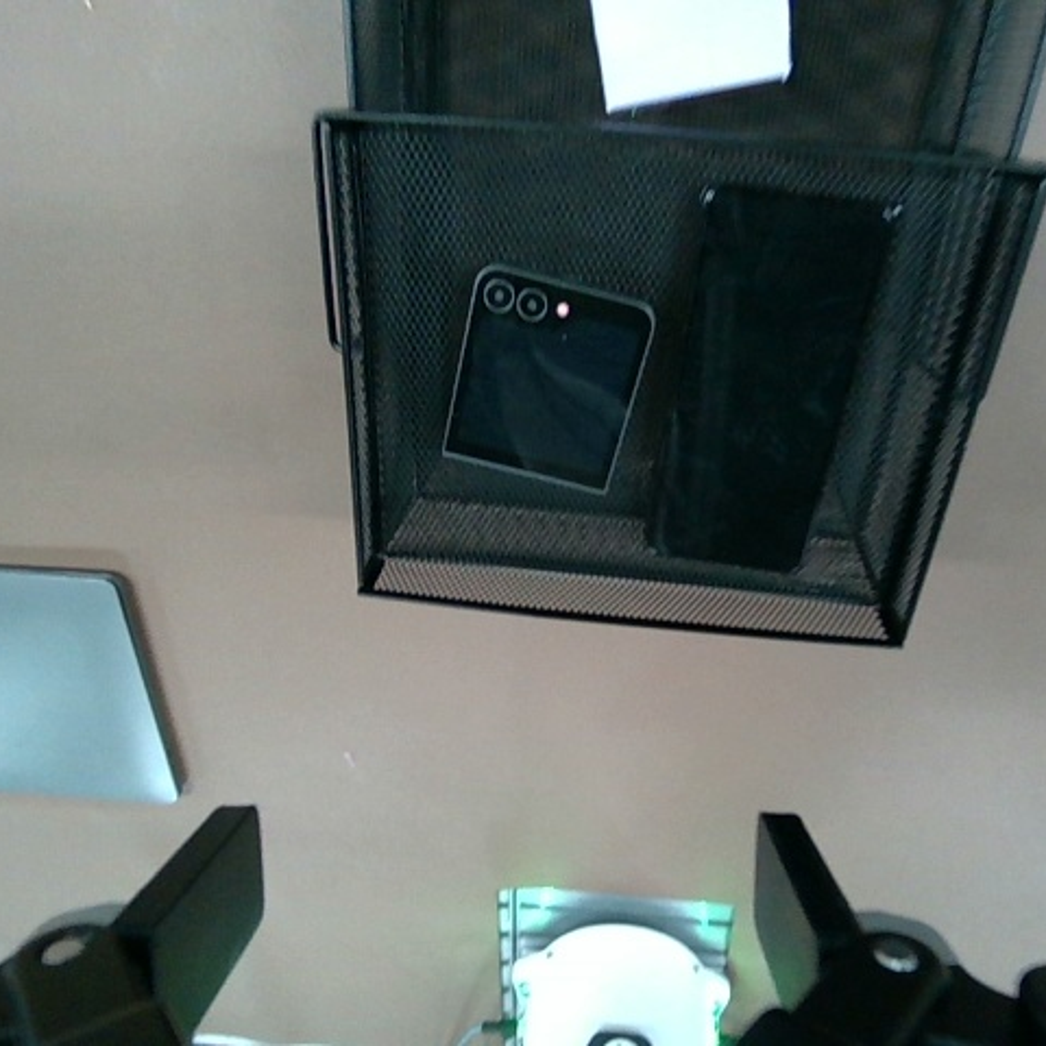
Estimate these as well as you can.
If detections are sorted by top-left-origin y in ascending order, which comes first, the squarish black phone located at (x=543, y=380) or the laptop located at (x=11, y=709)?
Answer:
the squarish black phone
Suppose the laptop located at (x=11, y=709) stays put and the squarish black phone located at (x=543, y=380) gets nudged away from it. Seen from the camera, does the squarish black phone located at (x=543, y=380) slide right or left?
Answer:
right
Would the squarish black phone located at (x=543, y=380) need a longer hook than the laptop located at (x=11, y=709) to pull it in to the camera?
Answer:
no
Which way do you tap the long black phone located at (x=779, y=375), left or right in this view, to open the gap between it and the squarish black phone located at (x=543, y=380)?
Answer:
right
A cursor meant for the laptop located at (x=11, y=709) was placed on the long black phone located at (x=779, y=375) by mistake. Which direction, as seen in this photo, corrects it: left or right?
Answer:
left
